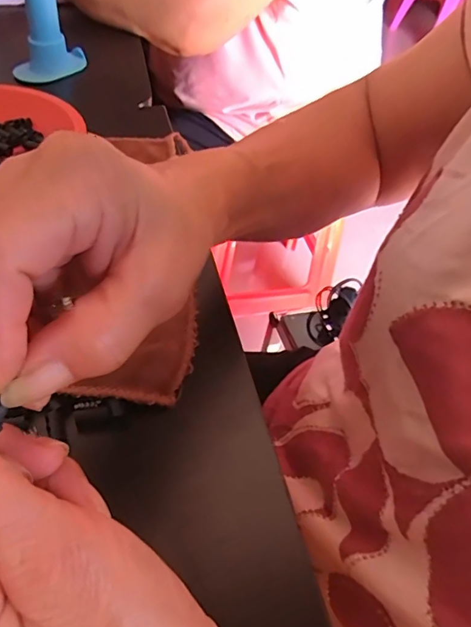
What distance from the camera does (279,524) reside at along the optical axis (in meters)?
0.360

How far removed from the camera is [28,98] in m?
0.430

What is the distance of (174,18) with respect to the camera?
0.593 meters

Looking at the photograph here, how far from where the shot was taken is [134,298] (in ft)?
0.490

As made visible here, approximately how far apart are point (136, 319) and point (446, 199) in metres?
0.163

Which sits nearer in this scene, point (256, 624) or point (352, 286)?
point (256, 624)

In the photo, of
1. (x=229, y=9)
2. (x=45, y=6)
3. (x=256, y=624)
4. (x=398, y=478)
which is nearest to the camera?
(x=398, y=478)

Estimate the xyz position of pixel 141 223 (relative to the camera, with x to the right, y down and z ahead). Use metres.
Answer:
(-0.031, -0.029, 0.153)

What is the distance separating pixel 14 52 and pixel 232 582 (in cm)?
79.1

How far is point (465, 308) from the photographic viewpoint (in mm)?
216

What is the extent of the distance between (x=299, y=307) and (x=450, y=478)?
0.711m

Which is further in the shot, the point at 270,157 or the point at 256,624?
the point at 256,624

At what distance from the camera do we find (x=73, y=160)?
13.5 cm

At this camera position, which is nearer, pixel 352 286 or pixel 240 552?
pixel 240 552

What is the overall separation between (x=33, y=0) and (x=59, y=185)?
0.483 m

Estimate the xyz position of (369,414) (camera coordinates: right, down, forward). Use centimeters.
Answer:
(7.0, 5.5, 27.3)

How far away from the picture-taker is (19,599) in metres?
0.110

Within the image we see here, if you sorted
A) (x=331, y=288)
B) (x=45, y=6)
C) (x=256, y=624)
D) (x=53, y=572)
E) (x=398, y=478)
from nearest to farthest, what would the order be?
1. (x=53, y=572)
2. (x=398, y=478)
3. (x=256, y=624)
4. (x=45, y=6)
5. (x=331, y=288)

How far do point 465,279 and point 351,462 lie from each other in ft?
0.440

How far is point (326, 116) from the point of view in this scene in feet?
1.075

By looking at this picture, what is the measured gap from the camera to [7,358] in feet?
0.422

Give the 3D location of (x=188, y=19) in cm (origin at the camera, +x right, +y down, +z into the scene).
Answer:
(-6.1, -35.4, 59.5)

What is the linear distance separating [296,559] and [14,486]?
284 mm
